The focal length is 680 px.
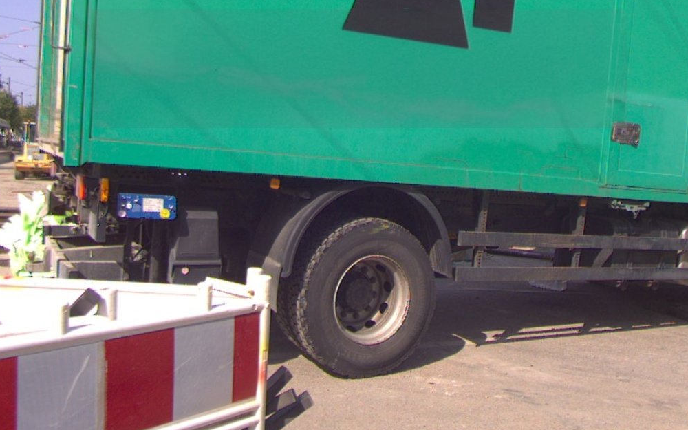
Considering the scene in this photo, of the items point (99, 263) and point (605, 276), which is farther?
point (605, 276)

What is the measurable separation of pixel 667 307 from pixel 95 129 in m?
5.50

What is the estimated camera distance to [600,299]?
6734mm

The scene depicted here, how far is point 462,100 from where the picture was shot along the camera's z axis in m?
4.66

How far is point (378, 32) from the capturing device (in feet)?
14.3

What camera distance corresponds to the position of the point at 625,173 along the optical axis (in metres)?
5.51

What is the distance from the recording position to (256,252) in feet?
14.3

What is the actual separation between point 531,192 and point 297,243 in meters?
2.68

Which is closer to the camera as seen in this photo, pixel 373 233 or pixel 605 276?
pixel 373 233

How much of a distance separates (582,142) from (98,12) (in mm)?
3636

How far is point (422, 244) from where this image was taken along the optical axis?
4.71 metres

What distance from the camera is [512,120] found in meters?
4.91

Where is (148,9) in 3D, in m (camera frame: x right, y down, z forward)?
(-1.07, -1.07, 3.65)

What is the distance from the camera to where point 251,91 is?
394 cm

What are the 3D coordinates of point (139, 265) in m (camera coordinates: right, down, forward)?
(-1.23, 0.29, 4.04)

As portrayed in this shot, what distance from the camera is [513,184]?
19.6 ft

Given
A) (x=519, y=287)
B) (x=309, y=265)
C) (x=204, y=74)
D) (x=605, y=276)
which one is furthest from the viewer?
(x=605, y=276)

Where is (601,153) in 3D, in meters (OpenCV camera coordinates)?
(2.01, -0.46, 5.31)

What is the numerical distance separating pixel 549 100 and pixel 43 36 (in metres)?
4.16

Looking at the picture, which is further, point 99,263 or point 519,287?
point 519,287

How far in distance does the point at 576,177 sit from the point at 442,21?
5.38 feet

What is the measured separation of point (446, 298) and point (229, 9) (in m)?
3.57

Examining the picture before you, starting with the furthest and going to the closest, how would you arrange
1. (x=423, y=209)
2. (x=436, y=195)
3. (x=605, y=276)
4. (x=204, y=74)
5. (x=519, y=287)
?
(x=605, y=276)
(x=519, y=287)
(x=436, y=195)
(x=423, y=209)
(x=204, y=74)
